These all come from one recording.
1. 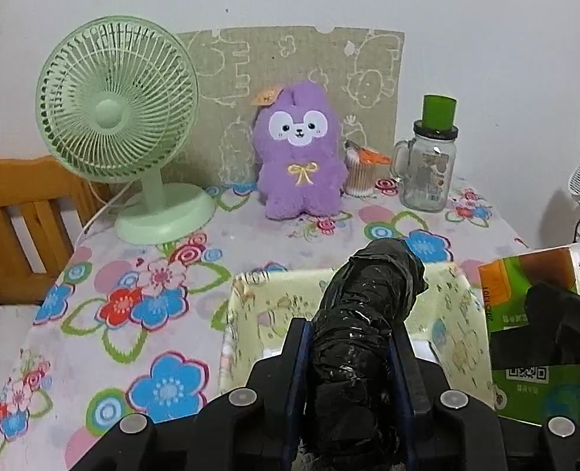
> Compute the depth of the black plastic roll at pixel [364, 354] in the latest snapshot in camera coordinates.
93 mm
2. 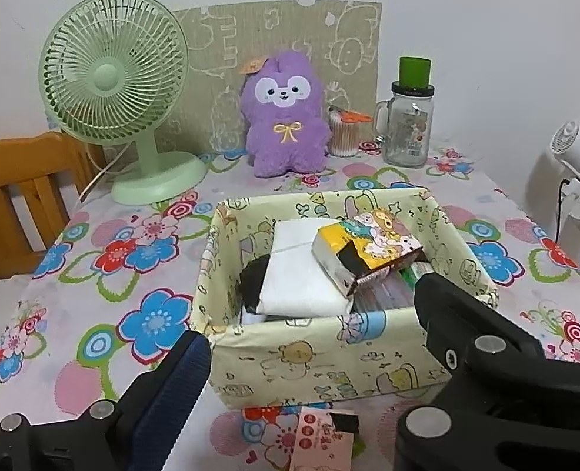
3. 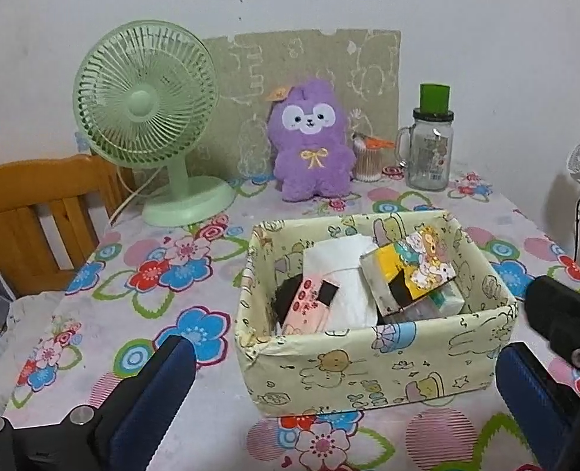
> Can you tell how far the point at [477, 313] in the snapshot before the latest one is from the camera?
81 mm
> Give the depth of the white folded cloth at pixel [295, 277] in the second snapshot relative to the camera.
275 mm
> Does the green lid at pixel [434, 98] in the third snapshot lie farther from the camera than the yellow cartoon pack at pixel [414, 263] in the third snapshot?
yes
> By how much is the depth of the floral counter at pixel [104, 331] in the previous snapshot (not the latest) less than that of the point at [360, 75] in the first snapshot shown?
250 mm
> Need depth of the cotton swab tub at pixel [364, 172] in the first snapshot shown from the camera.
589 mm
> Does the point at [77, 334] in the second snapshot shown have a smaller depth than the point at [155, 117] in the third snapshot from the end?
yes
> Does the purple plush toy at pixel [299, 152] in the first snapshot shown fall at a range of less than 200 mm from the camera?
no
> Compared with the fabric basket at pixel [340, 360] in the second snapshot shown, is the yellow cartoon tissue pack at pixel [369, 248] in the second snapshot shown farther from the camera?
yes
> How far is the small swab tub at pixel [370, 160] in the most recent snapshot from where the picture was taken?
640 mm
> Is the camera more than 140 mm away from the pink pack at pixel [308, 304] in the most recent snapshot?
yes
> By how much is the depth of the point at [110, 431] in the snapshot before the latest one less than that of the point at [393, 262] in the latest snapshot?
187 mm
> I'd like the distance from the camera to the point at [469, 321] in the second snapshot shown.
83 mm
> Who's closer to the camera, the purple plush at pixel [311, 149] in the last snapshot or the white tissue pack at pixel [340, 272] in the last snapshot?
the white tissue pack
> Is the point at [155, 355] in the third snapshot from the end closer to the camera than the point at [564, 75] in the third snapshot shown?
yes
